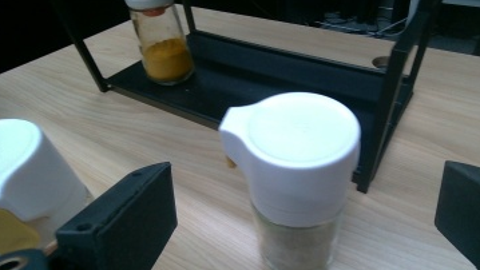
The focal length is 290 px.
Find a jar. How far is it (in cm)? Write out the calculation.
Location: (165, 52)
Opposite edges: (139, 41), (181, 28)
Size in the image = sqrt((181 - 139)^2 + (41 - 28)^2) = 44 px
True size: about 5.4 cm
Depth = focal length * true size / size in the image = 290 * 5.4 / 44 = 35.6 cm
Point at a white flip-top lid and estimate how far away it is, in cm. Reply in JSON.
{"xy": [289, 135], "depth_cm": 14.1}
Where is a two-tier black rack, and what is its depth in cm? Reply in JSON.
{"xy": [246, 71], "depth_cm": 42.4}
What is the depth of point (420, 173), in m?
0.290
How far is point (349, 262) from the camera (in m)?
0.228
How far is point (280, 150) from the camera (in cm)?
13.5
